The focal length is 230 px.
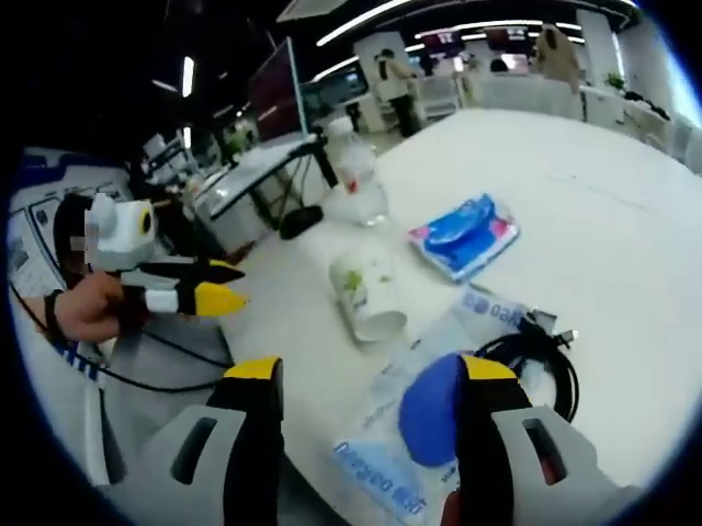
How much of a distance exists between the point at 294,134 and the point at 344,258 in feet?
1.141

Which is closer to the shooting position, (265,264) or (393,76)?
(265,264)

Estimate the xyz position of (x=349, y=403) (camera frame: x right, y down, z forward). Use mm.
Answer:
(-12, 135, 184)

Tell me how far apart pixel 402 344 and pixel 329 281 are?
14.2cm

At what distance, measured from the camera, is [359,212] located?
1.205 ft

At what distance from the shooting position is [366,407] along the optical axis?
0.167 m

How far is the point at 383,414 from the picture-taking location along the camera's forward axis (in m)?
0.160

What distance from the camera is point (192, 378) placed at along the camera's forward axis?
7.88 inches

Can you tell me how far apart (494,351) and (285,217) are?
428 millimetres

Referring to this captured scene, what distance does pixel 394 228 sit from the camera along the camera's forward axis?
352mm

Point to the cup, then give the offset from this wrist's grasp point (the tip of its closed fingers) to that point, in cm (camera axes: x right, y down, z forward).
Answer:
[368,290], offset (-0.6, -2.6, 7.8)

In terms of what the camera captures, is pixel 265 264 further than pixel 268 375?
Yes

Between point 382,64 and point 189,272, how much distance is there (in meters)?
3.530

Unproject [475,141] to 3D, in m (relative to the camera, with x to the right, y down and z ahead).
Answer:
(0.303, -0.310, 0.516)

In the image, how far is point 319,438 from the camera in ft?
0.536

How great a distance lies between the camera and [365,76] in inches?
130.41

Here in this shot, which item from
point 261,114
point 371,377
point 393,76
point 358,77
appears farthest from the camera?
point 358,77

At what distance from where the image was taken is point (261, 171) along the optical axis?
0.391m
